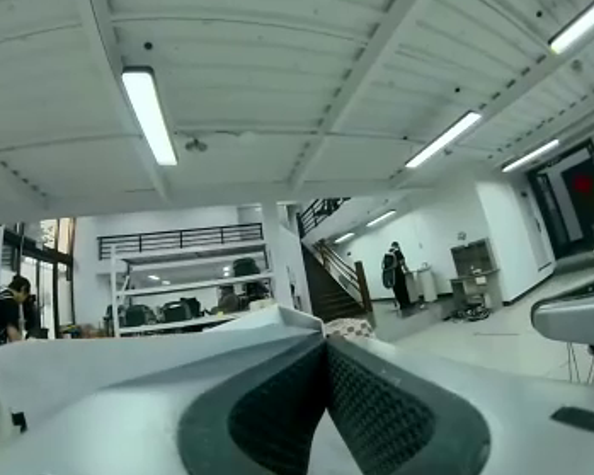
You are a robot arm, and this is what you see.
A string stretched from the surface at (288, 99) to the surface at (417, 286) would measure 485 cm.
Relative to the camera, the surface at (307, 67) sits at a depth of 181 cm.
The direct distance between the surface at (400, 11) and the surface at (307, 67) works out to 84 cm.
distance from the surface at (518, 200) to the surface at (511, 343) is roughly 383 cm
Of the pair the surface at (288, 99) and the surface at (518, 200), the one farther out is the surface at (518, 200).
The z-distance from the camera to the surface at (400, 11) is 124 cm.
